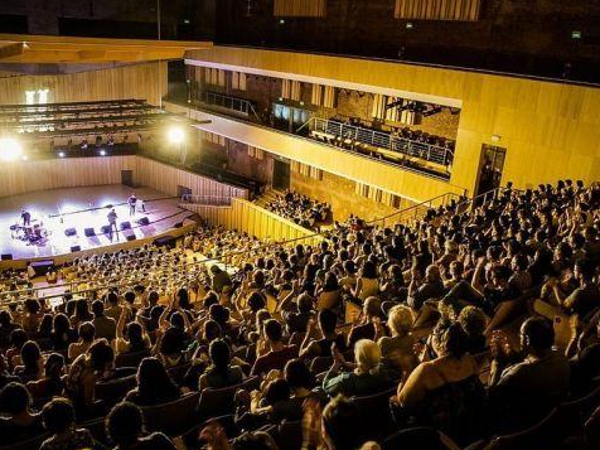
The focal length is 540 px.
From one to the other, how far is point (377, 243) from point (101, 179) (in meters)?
19.2

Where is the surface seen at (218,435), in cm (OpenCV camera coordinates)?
(-41, 106, 271)

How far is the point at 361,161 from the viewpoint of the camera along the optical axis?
54.1 ft

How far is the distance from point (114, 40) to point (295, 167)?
982cm

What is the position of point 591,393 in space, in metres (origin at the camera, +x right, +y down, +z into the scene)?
(1.68, 0.97, 3.04)

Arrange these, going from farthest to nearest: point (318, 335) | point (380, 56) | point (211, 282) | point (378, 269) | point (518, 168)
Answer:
point (380, 56) → point (518, 168) → point (211, 282) → point (378, 269) → point (318, 335)

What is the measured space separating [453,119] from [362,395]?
13293mm

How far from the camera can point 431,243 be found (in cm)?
824

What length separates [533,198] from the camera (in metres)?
10.1

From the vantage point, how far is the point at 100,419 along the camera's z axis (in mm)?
3823

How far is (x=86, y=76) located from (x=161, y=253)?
33.7 ft

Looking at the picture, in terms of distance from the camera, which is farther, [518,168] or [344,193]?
[344,193]

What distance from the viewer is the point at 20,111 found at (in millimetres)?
15835

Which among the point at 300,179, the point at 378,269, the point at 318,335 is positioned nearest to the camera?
the point at 318,335

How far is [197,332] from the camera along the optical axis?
5928mm

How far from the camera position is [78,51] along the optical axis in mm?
13410

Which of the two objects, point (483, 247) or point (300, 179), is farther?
point (300, 179)

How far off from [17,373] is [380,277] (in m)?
4.15

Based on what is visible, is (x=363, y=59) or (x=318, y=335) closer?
(x=318, y=335)

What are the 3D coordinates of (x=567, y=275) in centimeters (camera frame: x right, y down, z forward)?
(278, 52, 549)

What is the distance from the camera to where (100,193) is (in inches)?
946

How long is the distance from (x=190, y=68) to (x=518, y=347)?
23.0m

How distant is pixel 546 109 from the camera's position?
1154cm
